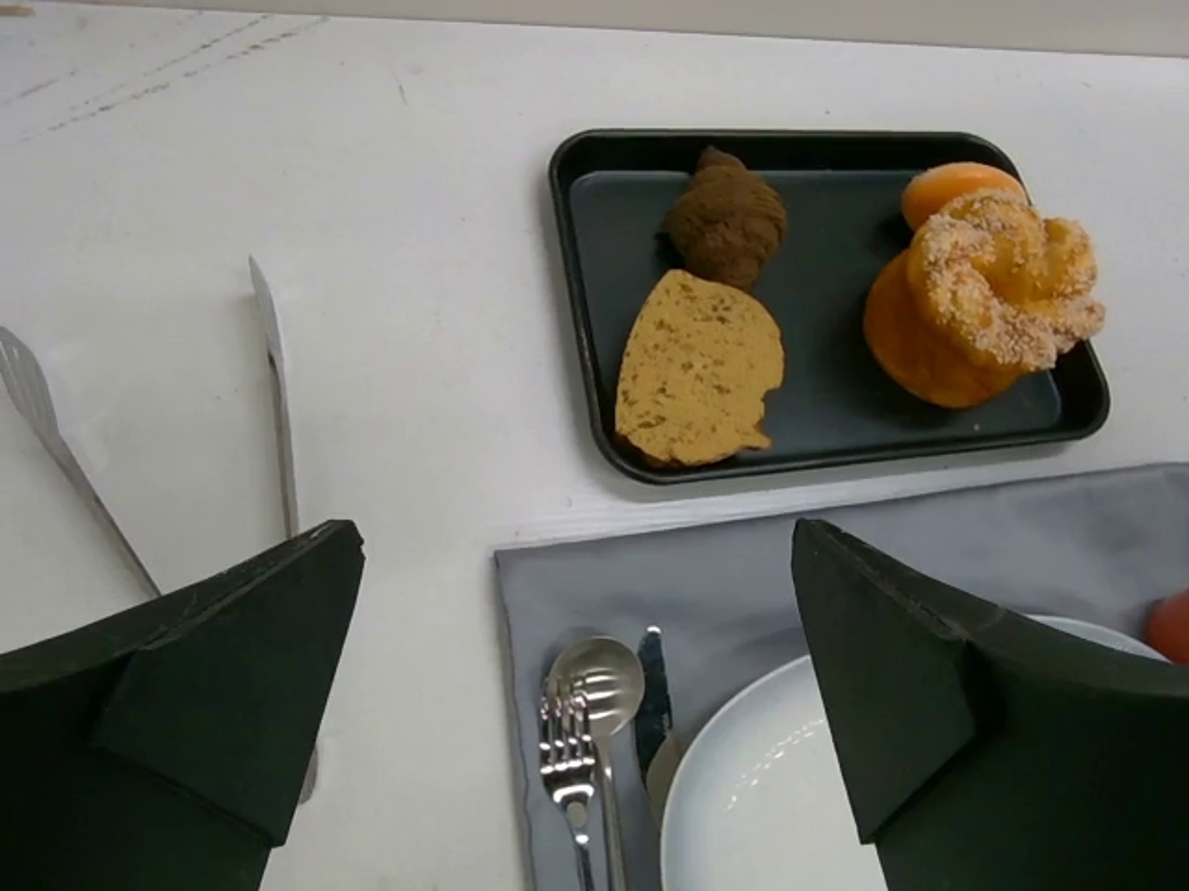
Of the black tray at (x=840, y=413) and the white plate at (x=757, y=815), the one nearer the lens is the white plate.
Seen from the camera, of the orange ball at (x=931, y=190) and the bread at (x=703, y=357) the further one is the orange ball.
The width of the bread at (x=703, y=357) is 87 mm.
